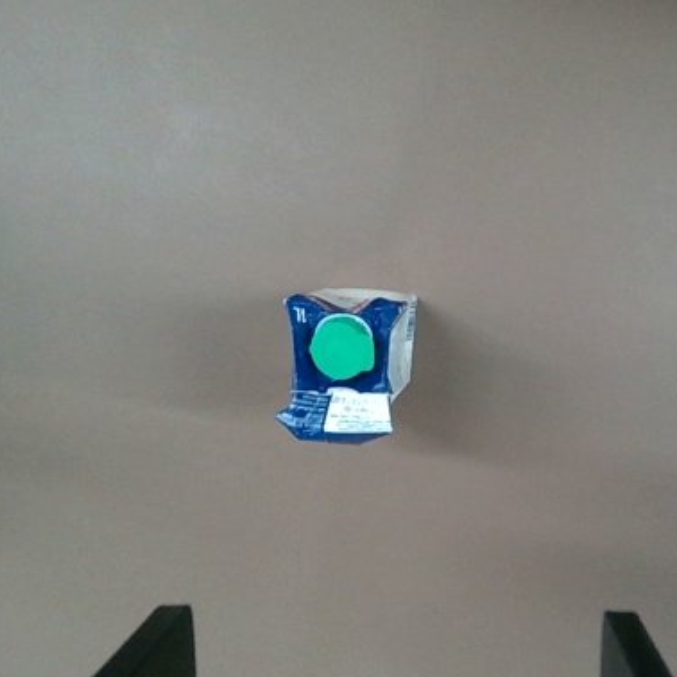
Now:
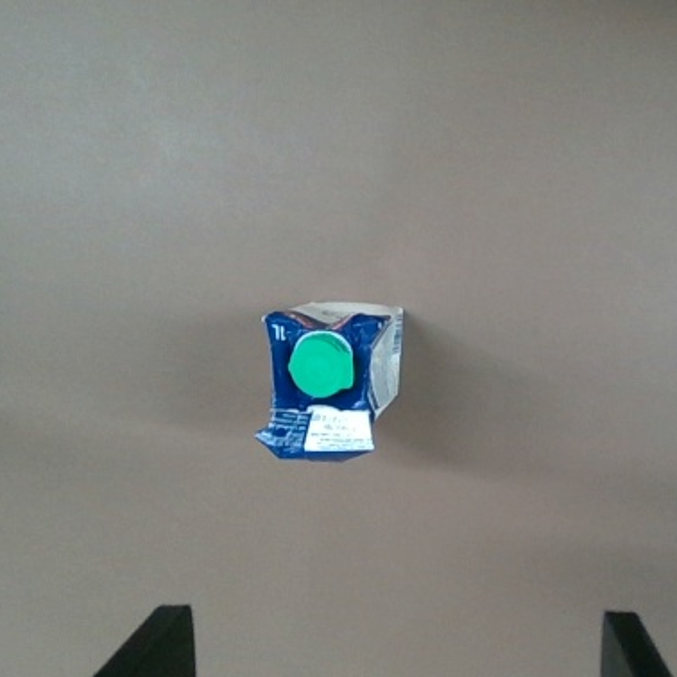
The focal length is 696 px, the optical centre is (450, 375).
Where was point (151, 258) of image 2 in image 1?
[167, 243]
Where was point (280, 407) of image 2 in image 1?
[301, 389]
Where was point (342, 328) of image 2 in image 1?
[362, 312]
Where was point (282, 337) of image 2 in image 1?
[303, 320]
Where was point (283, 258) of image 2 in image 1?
[299, 245]
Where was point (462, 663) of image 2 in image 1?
[469, 649]
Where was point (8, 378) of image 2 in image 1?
[22, 360]
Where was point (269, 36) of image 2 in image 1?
[288, 23]
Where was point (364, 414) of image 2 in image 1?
[383, 396]
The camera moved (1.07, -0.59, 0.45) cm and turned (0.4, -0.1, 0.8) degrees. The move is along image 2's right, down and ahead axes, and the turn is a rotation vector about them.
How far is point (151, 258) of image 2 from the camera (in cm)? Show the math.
Same point in image 1: (167, 243)
Lens distortion: small
Without the rotation = (167, 243) rotated by (-0.4, 0.1, -0.8) degrees = (167, 252)
Shift in x = 167 - 151 = 16 px
Pixels from centre = 167 - 450 = -283 px
Depth = (focal length * move right - pixels from centre * move ahead) / shift = (696 * 1.07 - (-283) * 0.45) / 16 = (744.72 - (-127.35)) / 16 = 872.07 / 16 = 54.5 cm
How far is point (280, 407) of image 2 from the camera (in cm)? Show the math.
Same point in image 1: (301, 389)
Lens distortion: small
Without the rotation = (301, 389) rotated by (-0.4, 0.1, -0.8) degrees = (302, 396)
Shift in x = 302 - 280 = 22 px
Pixels from centre = 302 - 450 = -148 px
Depth = (focal length * move right - pixels from centre * move ahead) / shift = (696 * 1.07 - (-148) * 0.45) / 22 = (744.72 - (-66.6)) / 22 = 811.32 / 22 = 36.9 cm
